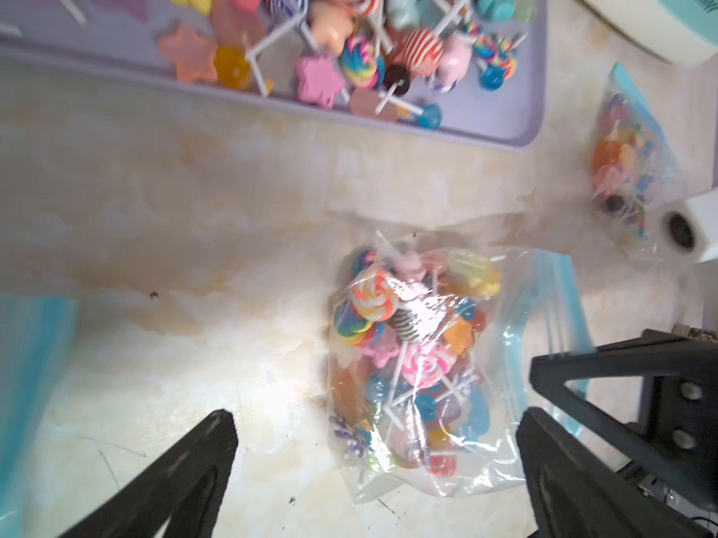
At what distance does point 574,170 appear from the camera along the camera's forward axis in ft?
0.850

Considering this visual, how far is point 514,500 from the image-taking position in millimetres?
254

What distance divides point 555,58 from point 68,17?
1.000 ft

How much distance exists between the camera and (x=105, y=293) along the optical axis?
0.126 meters

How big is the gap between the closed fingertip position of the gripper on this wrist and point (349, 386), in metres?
0.065

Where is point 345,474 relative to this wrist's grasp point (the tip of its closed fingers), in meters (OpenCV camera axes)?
(-0.012, 0.059, 0.074)

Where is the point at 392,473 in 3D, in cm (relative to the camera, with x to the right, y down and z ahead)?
(1.8, 9.9, 15.8)

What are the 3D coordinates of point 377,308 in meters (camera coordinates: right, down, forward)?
(0.010, 0.019, 0.157)

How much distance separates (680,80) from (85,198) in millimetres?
576

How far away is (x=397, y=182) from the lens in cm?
18.0

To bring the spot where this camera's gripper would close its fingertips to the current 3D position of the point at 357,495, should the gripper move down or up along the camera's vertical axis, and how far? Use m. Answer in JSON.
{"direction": "down", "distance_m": 0.067}

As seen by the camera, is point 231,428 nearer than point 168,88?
Yes

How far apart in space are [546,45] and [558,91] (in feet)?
0.134

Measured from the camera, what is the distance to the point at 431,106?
0.570 ft

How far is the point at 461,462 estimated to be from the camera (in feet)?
0.568

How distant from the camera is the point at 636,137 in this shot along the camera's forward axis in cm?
25.6

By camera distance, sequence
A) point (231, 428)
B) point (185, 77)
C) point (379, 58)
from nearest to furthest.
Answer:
1. point (231, 428)
2. point (185, 77)
3. point (379, 58)

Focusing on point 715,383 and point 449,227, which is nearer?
point 715,383

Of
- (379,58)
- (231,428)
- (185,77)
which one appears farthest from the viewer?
(379,58)

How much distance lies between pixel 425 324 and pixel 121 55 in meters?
0.173

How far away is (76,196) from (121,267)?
29 millimetres

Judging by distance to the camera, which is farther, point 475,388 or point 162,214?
point 475,388

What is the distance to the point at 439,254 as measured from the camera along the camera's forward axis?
7.26 inches

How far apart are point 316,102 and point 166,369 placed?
0.135 meters

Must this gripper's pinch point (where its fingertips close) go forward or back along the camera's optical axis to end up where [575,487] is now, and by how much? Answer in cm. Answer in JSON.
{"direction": "back", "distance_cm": 2.6}

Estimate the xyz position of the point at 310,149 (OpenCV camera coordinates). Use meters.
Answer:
(-0.025, -0.058, 0.156)

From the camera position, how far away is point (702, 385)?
0.130 metres
